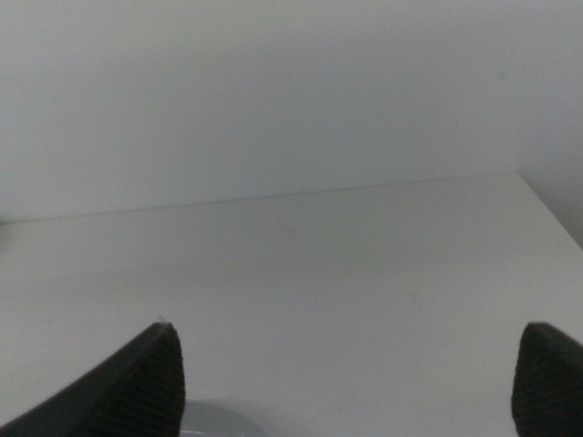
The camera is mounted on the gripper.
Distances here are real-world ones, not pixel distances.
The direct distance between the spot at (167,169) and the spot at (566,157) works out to 46 cm.
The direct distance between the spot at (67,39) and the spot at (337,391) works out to 45 cm.
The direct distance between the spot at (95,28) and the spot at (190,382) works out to 38 cm.
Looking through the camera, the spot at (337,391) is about 36 cm away.
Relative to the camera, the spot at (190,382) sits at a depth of 38 cm.
